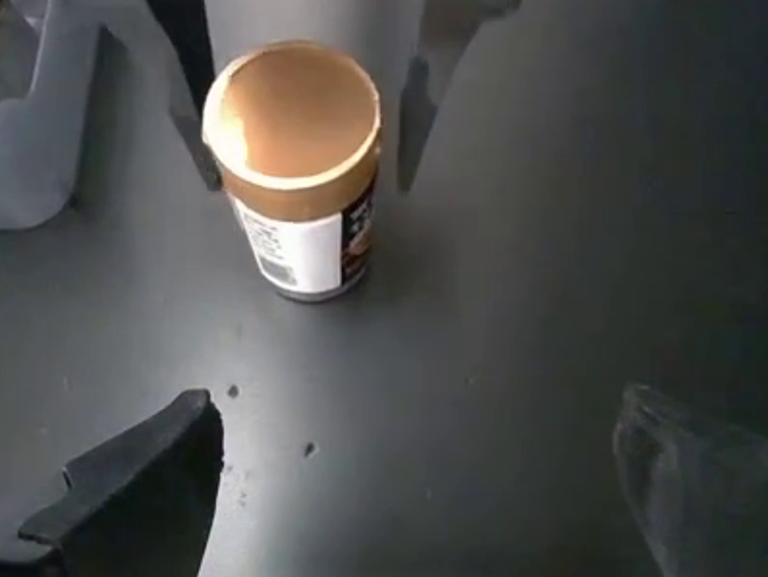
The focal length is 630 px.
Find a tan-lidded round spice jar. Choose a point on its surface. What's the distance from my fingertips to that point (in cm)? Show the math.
Where the fingertips would meet: at (418, 422), depth ≈ 11.0 cm
Tan-lidded round spice jar: at (292, 103), depth ≈ 20.1 cm
Forward = object depth - fingertip depth = 20.1 - 11.0 = 9.1 cm
Right of the fingertips ≈ -3.2 cm
Down from the fingertips ≈ -8.6 cm
Straight-line distance = √(forward² + right² + down²) = √(9.1² + (-3.2)² + (-8.6)²) = 12.9 cm
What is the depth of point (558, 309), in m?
0.308
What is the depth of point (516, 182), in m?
0.331
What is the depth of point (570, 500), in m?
0.277
